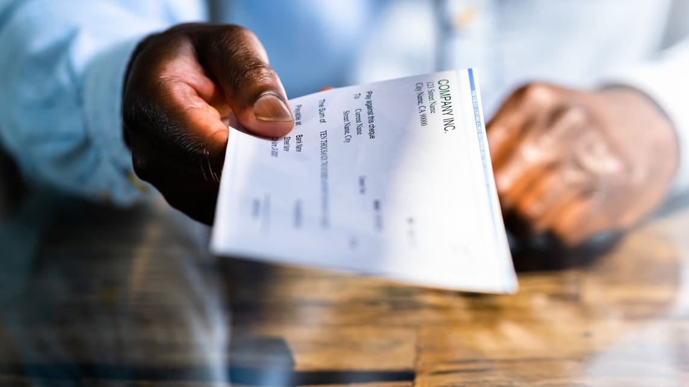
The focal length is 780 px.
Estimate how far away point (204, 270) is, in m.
0.472
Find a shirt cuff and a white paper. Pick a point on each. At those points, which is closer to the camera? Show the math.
Shirt cuff: pixel (111, 122), depth ≈ 46.3 cm
White paper: pixel (373, 187), depth ≈ 29.9 cm
Compare the depths: 29.9 < 46.3
Closer: white paper
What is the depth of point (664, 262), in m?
0.476
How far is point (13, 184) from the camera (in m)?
0.587
